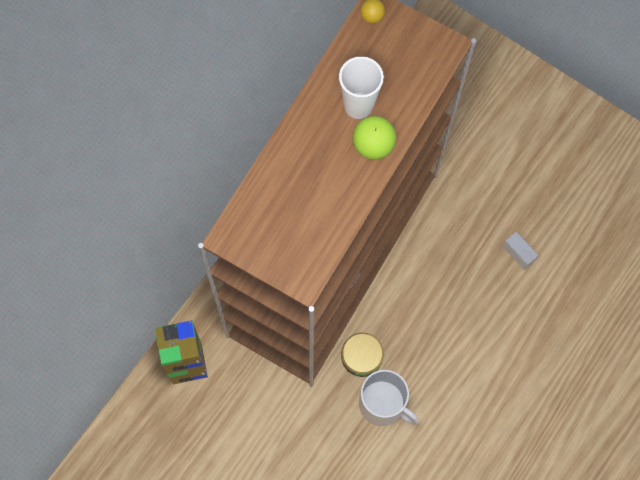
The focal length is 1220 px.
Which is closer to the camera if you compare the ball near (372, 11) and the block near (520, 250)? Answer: the ball
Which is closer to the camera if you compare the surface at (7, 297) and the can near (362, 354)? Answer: the can near (362, 354)
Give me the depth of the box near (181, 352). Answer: 2.25 m
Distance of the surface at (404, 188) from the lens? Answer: 2.23 m
